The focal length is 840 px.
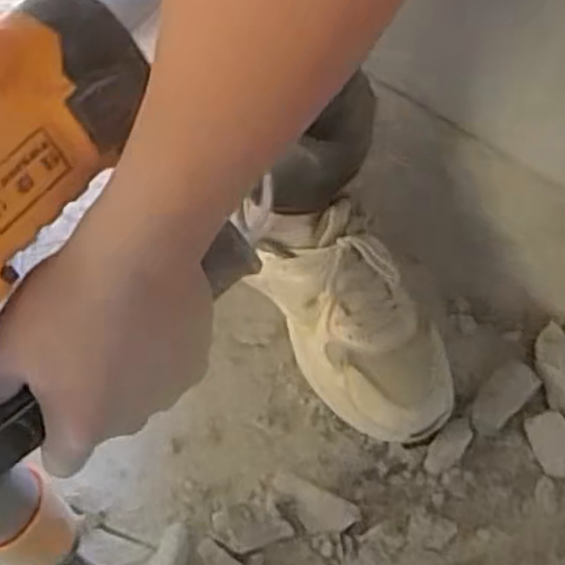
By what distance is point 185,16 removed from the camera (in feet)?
1.016

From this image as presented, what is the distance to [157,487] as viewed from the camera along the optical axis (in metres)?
0.646

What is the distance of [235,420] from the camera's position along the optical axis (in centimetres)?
68.7

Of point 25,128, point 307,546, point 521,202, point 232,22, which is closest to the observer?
point 232,22

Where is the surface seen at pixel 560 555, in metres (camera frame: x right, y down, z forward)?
(0.217, 0.214, 0.680)

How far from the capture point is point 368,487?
0.667 meters

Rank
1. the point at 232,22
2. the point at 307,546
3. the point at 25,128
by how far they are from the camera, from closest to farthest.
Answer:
the point at 232,22
the point at 25,128
the point at 307,546

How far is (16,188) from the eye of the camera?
361 mm

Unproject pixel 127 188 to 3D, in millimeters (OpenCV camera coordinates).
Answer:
(-66, -40, 354)

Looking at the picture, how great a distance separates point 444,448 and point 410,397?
4.9 cm

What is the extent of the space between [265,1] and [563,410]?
521 mm

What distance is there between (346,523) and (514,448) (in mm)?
161

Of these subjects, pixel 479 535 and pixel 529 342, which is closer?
pixel 479 535

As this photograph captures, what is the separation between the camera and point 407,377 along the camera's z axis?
2.212 feet

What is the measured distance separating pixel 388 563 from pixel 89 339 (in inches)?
14.08

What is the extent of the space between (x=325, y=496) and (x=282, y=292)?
0.166 meters

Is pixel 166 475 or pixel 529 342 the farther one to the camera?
pixel 529 342

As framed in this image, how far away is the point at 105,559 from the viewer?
603mm

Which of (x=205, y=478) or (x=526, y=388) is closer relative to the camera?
(x=205, y=478)

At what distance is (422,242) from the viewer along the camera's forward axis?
78.4 centimetres

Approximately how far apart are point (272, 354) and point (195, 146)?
0.422 meters

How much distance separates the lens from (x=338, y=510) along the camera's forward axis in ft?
2.109

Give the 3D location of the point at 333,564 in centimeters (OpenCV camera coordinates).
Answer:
(3.7, 20.8, 62.2)
